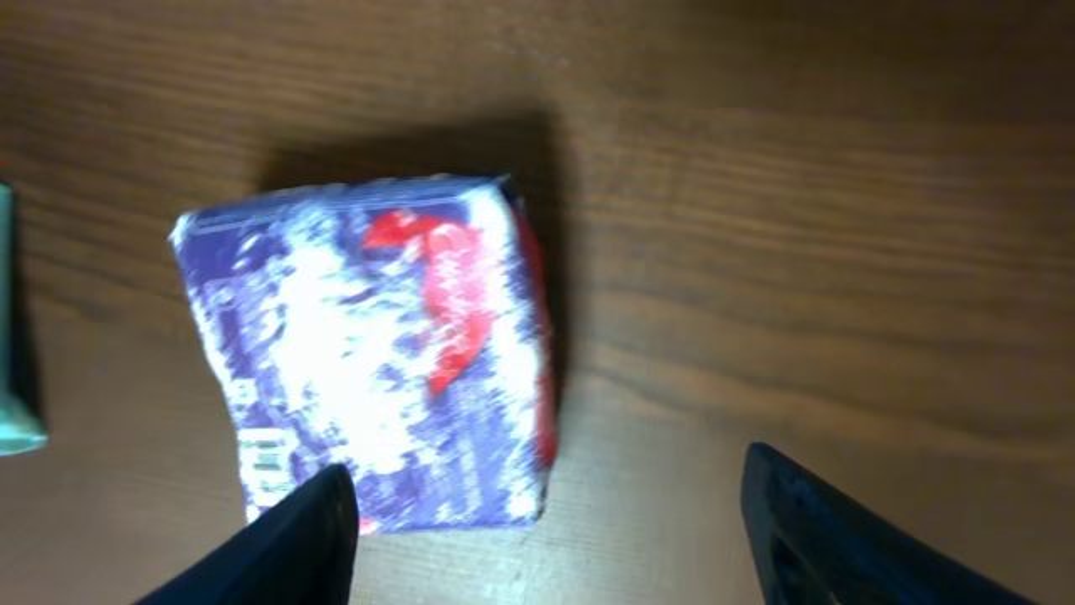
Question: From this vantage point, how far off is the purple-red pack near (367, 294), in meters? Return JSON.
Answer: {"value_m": 0.178}

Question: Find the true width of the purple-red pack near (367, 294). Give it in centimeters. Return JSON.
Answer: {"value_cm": 11.7}

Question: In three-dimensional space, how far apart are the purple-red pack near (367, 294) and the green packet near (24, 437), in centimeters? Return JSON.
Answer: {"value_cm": 21.2}

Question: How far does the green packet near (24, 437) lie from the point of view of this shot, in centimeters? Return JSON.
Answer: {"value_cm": 25.5}

